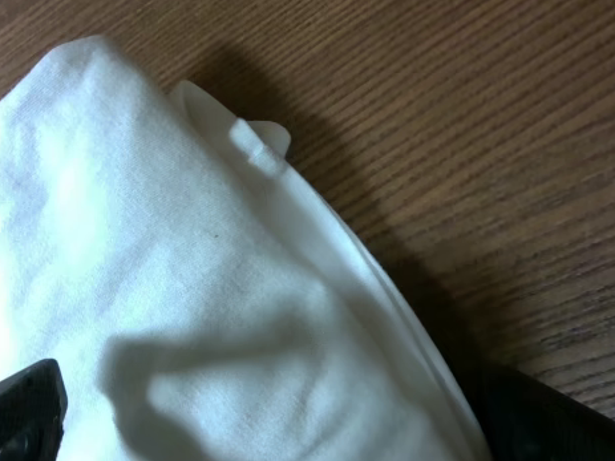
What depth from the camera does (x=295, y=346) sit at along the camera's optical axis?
9.6 cm

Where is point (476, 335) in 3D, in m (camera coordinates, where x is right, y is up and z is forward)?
(0.040, -0.025, 0.105)

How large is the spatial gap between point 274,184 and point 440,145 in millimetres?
44

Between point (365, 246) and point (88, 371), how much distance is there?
0.080 meters

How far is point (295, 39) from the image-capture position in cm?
12.7

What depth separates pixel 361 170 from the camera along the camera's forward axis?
0.117 metres

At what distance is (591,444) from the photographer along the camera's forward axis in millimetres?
66

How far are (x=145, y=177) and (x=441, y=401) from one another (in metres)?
0.085

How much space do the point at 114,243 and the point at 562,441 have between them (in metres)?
0.100

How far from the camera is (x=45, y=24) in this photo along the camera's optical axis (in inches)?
6.05

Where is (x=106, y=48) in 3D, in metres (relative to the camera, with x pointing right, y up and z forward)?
(-0.052, 0.047, 0.108)

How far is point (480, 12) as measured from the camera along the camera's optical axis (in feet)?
0.376

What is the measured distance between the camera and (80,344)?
4.33 inches

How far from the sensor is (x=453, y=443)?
9.3 cm

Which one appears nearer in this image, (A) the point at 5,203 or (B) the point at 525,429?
(B) the point at 525,429

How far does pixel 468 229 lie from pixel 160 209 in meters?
0.075

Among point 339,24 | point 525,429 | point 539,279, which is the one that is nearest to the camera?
point 525,429

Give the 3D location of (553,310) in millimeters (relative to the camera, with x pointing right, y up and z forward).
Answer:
(56, -18, 102)

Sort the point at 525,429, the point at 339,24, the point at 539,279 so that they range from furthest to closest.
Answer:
the point at 339,24
the point at 539,279
the point at 525,429

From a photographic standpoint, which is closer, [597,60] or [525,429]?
[525,429]

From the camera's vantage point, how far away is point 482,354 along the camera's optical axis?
104 millimetres

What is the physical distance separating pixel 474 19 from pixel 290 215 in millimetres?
71
